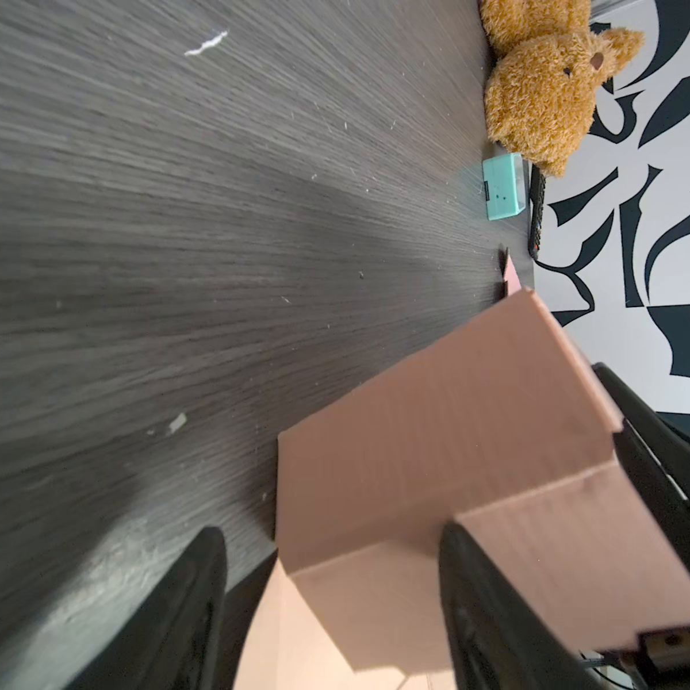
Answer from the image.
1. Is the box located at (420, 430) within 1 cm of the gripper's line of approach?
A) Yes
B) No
B
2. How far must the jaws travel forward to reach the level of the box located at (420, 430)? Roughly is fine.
3 cm
